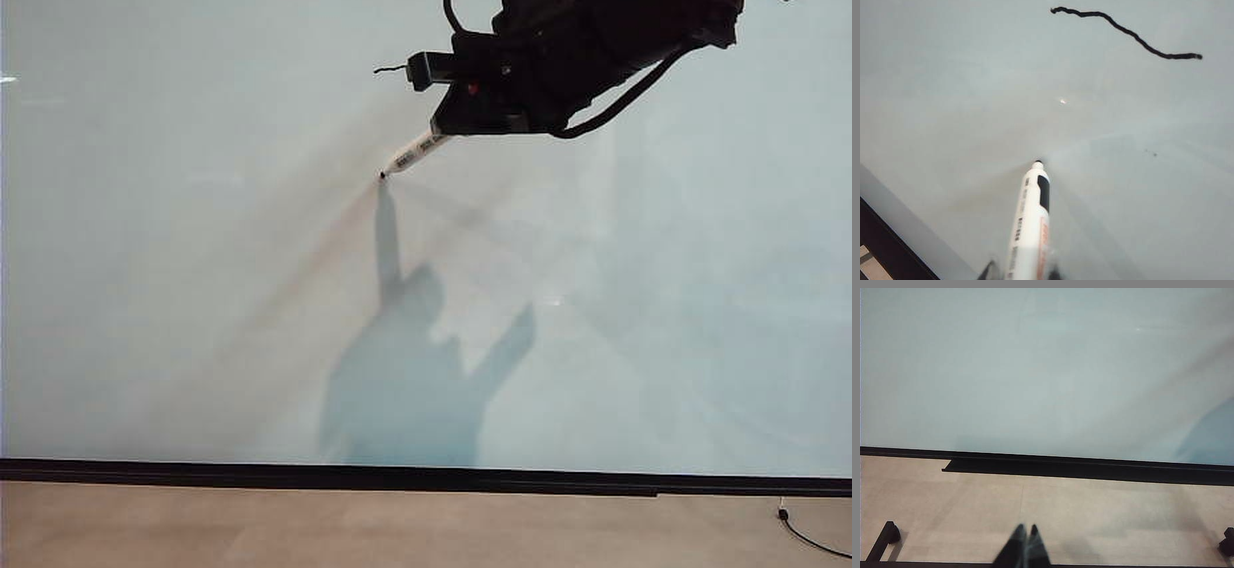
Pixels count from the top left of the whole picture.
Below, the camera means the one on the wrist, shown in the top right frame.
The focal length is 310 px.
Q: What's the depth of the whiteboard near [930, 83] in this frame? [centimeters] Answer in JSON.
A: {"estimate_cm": 23.7}
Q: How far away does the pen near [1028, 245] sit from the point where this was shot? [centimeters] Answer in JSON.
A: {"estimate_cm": 10.8}
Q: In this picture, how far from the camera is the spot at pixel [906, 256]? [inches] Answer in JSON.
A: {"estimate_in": 15.8}
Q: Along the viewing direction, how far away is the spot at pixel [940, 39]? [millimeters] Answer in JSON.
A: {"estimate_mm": 210}
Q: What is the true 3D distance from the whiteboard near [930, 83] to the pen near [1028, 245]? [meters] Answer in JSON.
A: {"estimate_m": 0.171}
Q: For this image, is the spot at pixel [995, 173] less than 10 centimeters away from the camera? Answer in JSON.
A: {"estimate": false}
